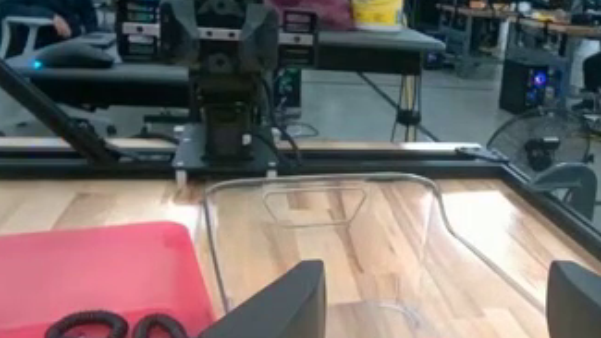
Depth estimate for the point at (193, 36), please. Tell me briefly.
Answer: Around 52.7 centimeters.
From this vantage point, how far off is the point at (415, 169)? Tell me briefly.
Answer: Approximately 79.4 centimeters.
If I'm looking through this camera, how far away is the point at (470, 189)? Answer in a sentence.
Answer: That's 75.2 centimeters.
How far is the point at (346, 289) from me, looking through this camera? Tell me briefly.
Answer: Maybe 50.2 centimeters.
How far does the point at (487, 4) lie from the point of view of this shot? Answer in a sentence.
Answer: It's about 494.2 centimeters away.
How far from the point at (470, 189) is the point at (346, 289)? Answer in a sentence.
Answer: It comes to 31.7 centimeters.
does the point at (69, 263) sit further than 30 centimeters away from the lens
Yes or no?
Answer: yes
